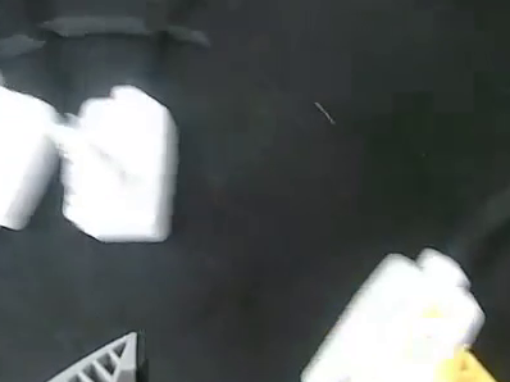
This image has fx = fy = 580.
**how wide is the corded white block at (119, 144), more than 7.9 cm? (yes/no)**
no

